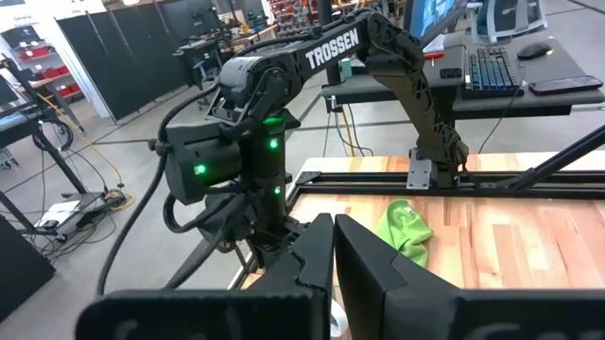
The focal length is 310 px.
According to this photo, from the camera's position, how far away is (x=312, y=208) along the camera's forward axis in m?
0.765

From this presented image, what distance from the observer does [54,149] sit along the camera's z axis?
95.54 inches

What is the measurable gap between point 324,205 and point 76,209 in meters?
2.651

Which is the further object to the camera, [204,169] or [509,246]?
[509,246]

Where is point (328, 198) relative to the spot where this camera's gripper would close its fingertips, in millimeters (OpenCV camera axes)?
(50, 47, 675)

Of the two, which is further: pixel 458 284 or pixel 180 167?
pixel 458 284

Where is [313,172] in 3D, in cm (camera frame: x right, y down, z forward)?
(2.3, -0.1, 87.3)

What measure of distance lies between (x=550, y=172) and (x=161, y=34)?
5.418 meters

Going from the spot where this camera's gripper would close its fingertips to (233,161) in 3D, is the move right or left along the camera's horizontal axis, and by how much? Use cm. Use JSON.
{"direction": "left", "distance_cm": 8.3}

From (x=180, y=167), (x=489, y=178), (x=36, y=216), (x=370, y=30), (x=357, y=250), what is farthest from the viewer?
(x=36, y=216)

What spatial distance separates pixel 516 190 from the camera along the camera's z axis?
24.87 inches

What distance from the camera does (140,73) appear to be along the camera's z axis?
4.659m

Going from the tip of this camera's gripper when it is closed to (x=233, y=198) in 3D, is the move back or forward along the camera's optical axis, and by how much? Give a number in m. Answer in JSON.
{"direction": "forward", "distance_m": 0.216}

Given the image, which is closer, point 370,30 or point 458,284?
point 370,30

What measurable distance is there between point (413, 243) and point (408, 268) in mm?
550

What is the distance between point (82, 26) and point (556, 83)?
5191 mm

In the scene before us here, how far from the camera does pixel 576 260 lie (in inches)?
19.77

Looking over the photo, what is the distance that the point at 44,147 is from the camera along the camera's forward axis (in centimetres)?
237.1

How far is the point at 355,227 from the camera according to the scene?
92 millimetres

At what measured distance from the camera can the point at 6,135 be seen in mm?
2090

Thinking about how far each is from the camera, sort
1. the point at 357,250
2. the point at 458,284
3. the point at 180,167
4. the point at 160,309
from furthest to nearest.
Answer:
the point at 458,284
the point at 180,167
the point at 357,250
the point at 160,309

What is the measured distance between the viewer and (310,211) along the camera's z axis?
0.759 m

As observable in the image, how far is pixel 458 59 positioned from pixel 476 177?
600mm

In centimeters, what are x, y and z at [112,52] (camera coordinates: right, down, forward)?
(-276.7, -173.5, 436.2)

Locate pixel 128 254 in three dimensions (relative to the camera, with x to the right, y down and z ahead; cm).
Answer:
(-120.3, 55.6, 206.4)

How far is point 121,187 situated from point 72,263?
931 millimetres

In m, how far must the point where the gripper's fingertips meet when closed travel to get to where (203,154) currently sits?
0.215
